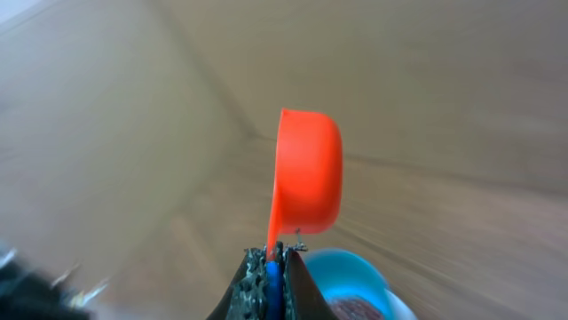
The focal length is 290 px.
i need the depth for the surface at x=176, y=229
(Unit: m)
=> ~0.867 meters.
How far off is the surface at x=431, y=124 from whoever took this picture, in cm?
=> ~40.5 centimeters.
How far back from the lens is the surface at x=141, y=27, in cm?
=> ~85.9 centimeters.
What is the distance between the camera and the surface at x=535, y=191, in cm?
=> ~35.7 centimeters.
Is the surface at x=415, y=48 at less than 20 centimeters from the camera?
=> No.
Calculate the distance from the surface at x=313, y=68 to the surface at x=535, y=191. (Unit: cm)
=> ~35.3 centimeters.
